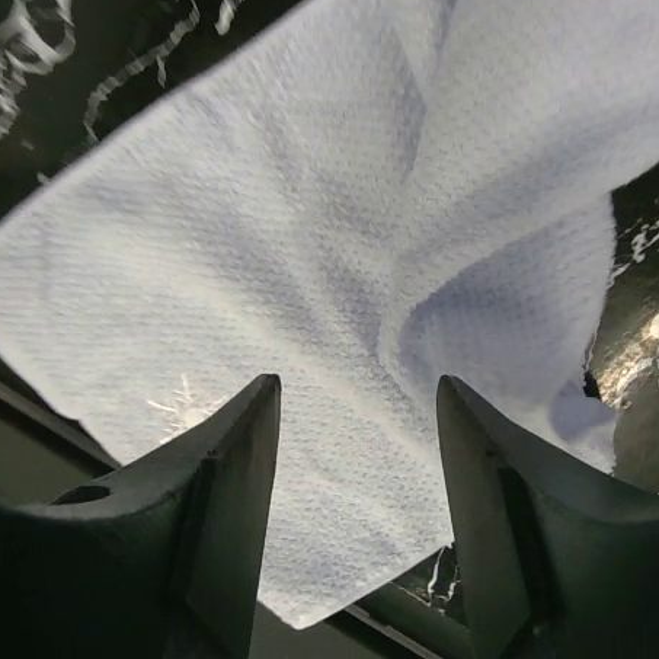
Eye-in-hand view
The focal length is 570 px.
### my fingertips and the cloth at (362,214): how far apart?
It measures 10.5 cm.

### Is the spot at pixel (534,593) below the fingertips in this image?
Yes.

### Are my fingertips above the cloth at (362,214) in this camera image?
No.

